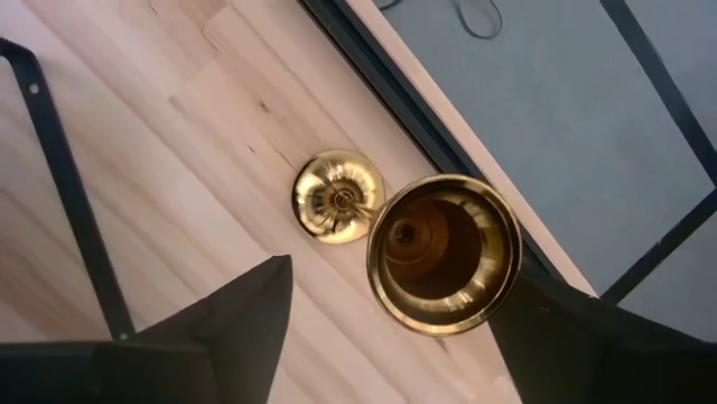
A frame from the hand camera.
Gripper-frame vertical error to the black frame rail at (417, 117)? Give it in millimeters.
It's 24 mm up in the gripper's frame.
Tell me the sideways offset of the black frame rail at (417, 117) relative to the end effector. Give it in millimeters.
My estimate is 32 mm right.
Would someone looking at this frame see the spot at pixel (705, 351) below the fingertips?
Yes.
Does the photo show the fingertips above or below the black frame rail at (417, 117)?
In the photo, the fingertips are below the black frame rail at (417, 117).
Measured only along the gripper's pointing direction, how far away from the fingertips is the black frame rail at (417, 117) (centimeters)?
The black frame rail at (417, 117): 15.7 cm.
